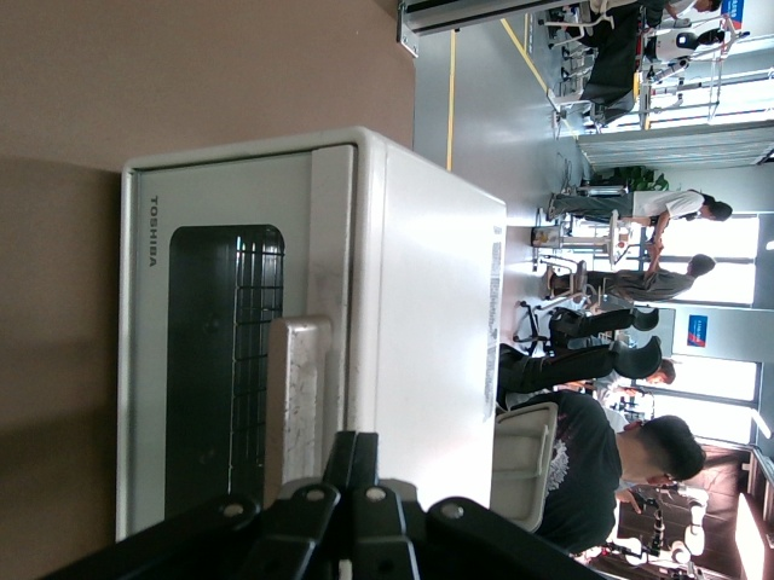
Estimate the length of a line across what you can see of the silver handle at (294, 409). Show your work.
Physical span ≈ 2.5 cm
Edge pixels: (266, 409), (324, 411)
Apparent span = √((324 − 266)² + (411 − 409)²) = 58 px
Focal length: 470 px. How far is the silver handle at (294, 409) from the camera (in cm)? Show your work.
Depth = focal length × physical span / apparent span = 470 × 2.5 / 58 = 20.3 cm
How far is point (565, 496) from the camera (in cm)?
132.0
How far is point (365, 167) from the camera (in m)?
0.20
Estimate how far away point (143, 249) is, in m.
0.28
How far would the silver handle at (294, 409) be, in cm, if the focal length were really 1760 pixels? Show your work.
Depth = focal length × physical span / apparent span = 1760 × 2.5 / 58 = 75.9 cm
